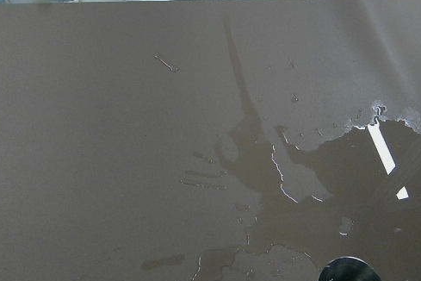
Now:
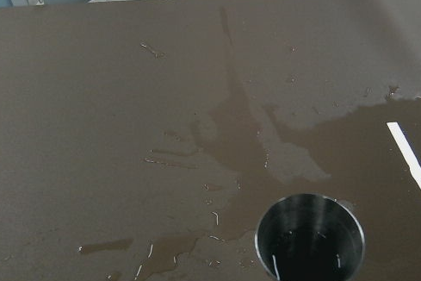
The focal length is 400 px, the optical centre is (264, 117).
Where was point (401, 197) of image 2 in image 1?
[387, 213]
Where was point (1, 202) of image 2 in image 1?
[63, 225]
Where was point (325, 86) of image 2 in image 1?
[324, 107]
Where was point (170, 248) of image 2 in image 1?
[214, 262]
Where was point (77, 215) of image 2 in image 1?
[132, 235]
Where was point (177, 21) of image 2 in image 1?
[185, 29]
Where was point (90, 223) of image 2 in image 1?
[146, 242]
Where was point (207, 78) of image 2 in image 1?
[222, 96]
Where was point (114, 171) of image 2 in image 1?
[156, 193]
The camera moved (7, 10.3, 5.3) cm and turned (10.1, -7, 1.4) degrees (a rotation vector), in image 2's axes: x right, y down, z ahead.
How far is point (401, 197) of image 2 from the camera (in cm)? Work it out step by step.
Match in image 1: (387, 213)
Lens distortion: small
Corrected for the turn = (387, 213) rotated by (-10.1, 7, -1.4) degrees = (456, 295)
Shift in y = 295 - 197 = 98 px
Pixels from centre = 295 - 117 = 178 px
Depth = (focal length * move down - pixels from centre * move ahead) / shift = (400 * 10.3 - 178 * 5.3) / 98 = (4120 - 943.4) / 98 = 3176.6 / 98 = 32.4 cm
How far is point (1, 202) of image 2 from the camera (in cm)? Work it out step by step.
Match in image 1: (63, 225)
Lens distortion: small
Corrected for the turn = (63, 225) rotated by (-10.1, 7, -1.4) degrees = (114, 302)
Shift in x = 114 - 1 = 113 px
Pixels from centre = 114 - 264 = -150 px
Depth = (focal length * move right - pixels from centre * move ahead) / shift = (400 * 7 - (-150) * 5.3) / 113 = (2800 - (-795)) / 113 = 3595 / 113 = 31.8 cm
